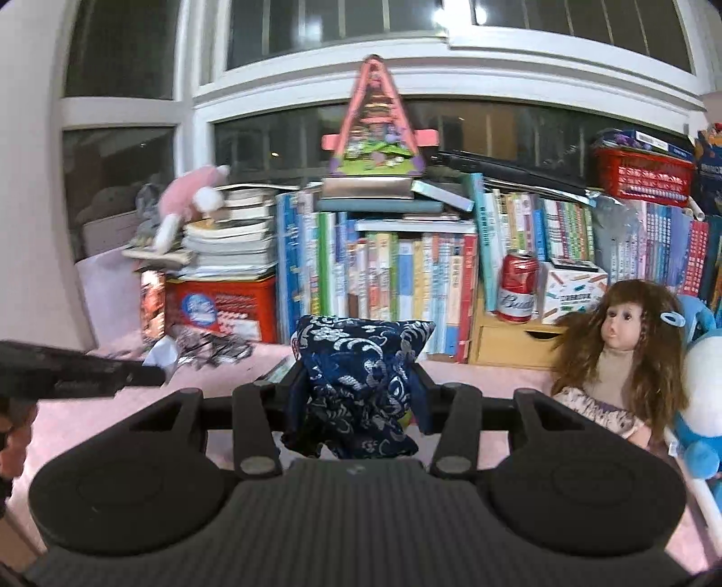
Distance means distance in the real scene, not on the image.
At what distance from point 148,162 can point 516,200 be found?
849 millimetres

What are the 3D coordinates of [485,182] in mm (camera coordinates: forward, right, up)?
(528, 219, 182)

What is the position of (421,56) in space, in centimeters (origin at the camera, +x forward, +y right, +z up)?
(56.0, 13.1, 47.4)

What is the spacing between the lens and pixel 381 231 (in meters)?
0.570

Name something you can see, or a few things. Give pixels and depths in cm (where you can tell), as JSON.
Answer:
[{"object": "red can", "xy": [517, 287], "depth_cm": 49.2}, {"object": "wooden drawer", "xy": [510, 346], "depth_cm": 53.1}, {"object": "dark blue flowered pouch", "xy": [359, 375], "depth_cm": 12.2}, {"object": "blue plush", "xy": [700, 398]}, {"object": "long-haired doll", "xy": [627, 357], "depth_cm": 33.3}]

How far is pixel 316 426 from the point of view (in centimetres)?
12.2

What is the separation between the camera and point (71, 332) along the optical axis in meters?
0.505

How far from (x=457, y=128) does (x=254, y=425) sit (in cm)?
74.9

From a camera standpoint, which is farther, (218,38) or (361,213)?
(218,38)

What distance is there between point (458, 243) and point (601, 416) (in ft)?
1.175

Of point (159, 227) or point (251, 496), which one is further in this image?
point (159, 227)

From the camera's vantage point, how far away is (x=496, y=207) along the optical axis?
532mm

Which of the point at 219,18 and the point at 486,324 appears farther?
the point at 219,18

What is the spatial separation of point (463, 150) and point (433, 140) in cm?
15.6

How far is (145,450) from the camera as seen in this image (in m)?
0.053

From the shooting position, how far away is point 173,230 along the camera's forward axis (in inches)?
23.42

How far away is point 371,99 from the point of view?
56.6cm

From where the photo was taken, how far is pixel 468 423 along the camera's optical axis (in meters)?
0.073
